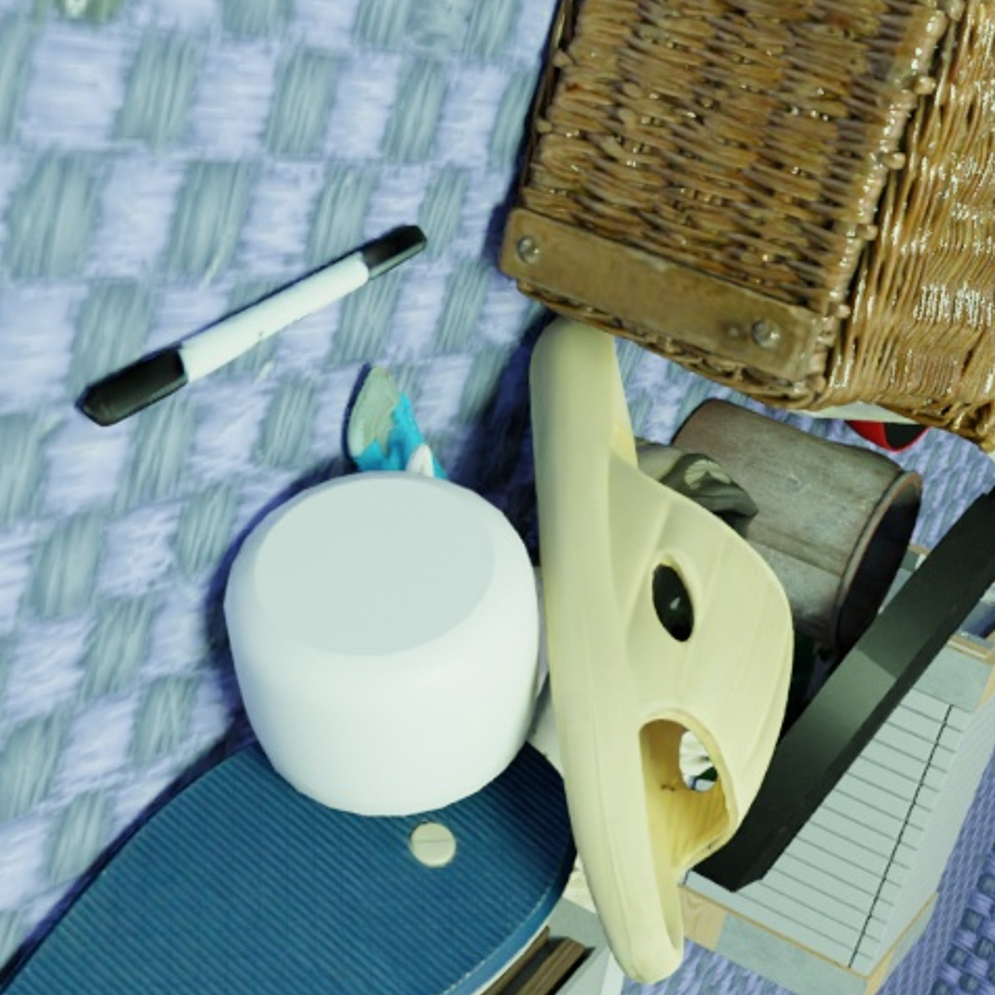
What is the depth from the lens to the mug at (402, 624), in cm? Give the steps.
Opposite edges: (381, 472), (381, 817)
Actual size parallel to the image plane ≈ 10.7 cm
Apparent size = 817 - 472 = 345 px
Focal length ≈ 1920 px
Depth = focal length × actual size / apparent size = 1920 × 10.7 / 345 = 59.5 cm
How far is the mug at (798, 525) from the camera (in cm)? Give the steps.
Opposite edges: (672, 443), (904, 558)
Actual size parallel to the image plane ≈ 12.3 cm
Apparent size = √((904 - 672)² + (558 - 443)²) = 259 px
Depth = focal length × actual size / apparent size = 1920 × 12.3 / 259 = 91.2 cm
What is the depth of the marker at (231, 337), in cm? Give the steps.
Opposite edges: (83, 415), (425, 234)
Actual size parallel to the image plane ≈ 10.8 cm
Apparent size = √((425 - 83)² + (415 - 234)²) = 387 px
Depth = focal length × actual size / apparent size = 1920 × 10.8 / 387 = 53.6 cm
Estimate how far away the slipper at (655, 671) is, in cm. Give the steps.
Opposite edges: (592, 327), (646, 985)
Actual size parallel to the image plane ≈ 22.2 cm
Apparent size = √((646 - 592)² + (985 - 327)²) = 660 px
Depth = focal length × actual size / apparent size = 1920 × 22.2 / 660 = 64.6 cm
